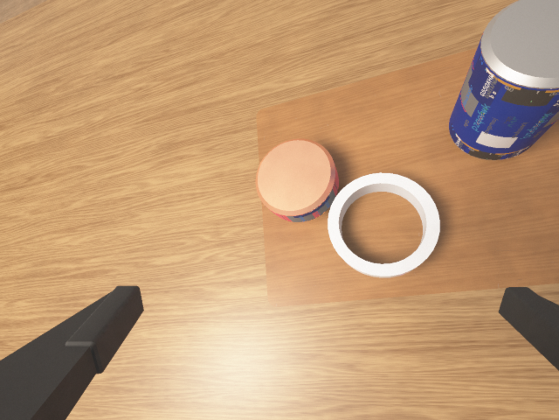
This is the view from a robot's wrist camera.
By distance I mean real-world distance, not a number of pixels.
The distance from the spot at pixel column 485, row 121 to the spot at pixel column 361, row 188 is 0.11 metres.
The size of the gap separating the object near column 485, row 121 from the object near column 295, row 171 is 0.11 metres.
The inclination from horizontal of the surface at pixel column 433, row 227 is 0 deg.
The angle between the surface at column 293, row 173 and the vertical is 90 deg.
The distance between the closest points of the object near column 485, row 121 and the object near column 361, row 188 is 0.06 metres.
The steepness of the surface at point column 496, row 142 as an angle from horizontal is 90 deg.
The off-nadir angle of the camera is 25 deg.
